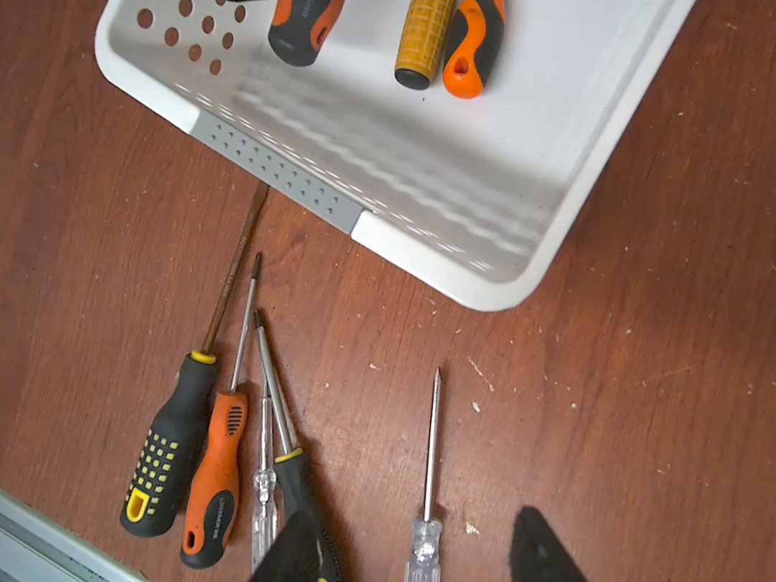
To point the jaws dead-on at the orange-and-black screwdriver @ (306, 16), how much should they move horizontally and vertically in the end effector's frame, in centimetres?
Move the gripper 4.7 centimetres to the left and 8.2 centimetres up.
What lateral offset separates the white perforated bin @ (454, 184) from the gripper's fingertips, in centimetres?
Should be 2.1 centimetres to the right.
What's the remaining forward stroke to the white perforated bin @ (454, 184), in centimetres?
Roughly 17.5 centimetres.
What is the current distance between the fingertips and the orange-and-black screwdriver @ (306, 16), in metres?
Around 0.201 metres to the orange-and-black screwdriver @ (306, 16).
